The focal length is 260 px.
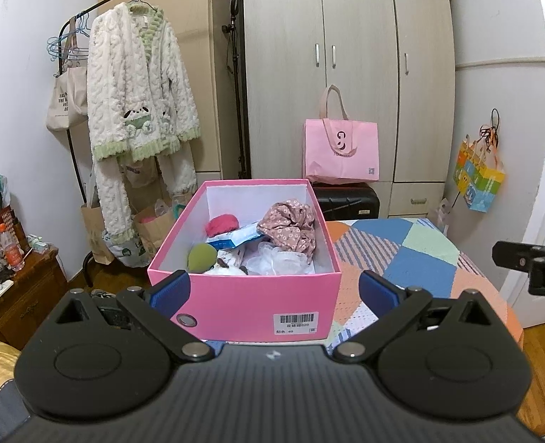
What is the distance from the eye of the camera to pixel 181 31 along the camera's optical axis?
98.0 cm

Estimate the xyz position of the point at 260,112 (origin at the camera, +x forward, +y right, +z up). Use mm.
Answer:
(1080, -52, 470)

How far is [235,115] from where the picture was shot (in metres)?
1.340

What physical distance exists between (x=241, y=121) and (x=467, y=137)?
113.8 cm

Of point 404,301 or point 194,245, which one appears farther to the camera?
point 194,245

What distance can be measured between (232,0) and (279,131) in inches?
30.07

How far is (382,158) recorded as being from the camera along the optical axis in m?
1.162

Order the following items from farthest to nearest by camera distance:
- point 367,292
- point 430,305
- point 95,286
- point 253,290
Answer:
point 95,286, point 253,290, point 367,292, point 430,305

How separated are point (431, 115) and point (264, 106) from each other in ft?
2.671

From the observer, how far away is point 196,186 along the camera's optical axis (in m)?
1.357

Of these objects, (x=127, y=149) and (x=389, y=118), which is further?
(x=389, y=118)

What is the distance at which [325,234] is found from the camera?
0.332m

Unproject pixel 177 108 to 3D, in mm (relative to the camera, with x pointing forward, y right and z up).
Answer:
(1025, -412, 488)

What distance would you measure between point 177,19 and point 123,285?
1.450 metres

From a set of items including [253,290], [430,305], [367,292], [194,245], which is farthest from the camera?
[194,245]

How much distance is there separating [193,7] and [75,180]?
1.108m

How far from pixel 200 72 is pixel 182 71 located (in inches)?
5.23

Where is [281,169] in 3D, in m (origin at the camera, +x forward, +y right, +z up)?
(1.198, 0.042, 0.238)

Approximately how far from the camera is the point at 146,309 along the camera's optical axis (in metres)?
0.078

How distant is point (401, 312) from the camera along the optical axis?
76 mm

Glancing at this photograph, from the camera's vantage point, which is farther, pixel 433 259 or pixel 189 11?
pixel 189 11

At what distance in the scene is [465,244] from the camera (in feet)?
3.426

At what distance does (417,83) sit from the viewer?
3.227 ft
